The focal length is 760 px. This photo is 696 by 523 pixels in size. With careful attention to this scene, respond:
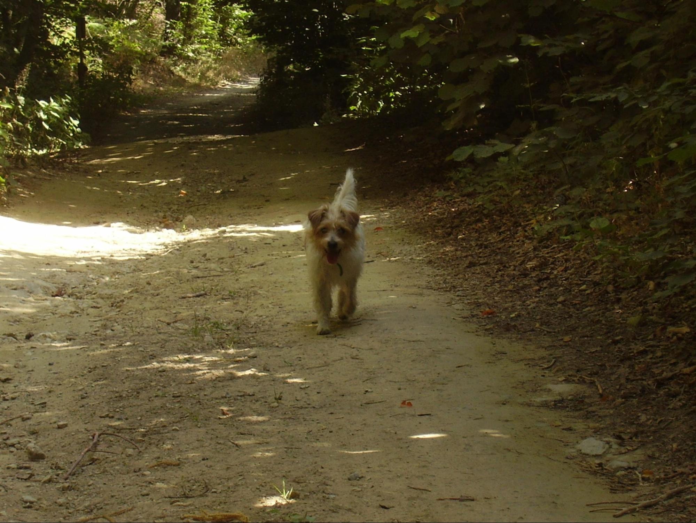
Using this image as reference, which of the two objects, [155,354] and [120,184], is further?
[120,184]

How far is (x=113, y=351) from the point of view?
6828 mm

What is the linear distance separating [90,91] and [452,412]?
21493mm

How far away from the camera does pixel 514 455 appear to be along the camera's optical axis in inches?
177

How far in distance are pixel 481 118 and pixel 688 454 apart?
9888 millimetres

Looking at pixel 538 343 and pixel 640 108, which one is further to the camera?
pixel 640 108

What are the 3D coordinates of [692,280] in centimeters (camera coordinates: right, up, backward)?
(241, -13, -535)

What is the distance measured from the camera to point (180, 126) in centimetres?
2316

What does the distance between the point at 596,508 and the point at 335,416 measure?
6.19 ft

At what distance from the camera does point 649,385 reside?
215 inches

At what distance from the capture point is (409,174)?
1533 cm

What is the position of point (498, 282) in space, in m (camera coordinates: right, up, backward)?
(1.68, -0.23, -8.54)

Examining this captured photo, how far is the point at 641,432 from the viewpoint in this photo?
16.0 ft

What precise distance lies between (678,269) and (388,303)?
10.3ft

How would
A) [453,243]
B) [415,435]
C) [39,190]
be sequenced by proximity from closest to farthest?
1. [415,435]
2. [453,243]
3. [39,190]

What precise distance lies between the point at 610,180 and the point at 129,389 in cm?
593

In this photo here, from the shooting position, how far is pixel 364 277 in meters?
9.34

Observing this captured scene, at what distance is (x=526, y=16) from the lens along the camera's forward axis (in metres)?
10.5

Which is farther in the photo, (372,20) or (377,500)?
(372,20)

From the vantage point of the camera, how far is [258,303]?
8281 millimetres

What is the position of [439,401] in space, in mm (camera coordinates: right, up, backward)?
(644, -981, -5375)

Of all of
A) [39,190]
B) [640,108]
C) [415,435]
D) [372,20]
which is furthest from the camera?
[372,20]

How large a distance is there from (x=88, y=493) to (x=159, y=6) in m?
36.5
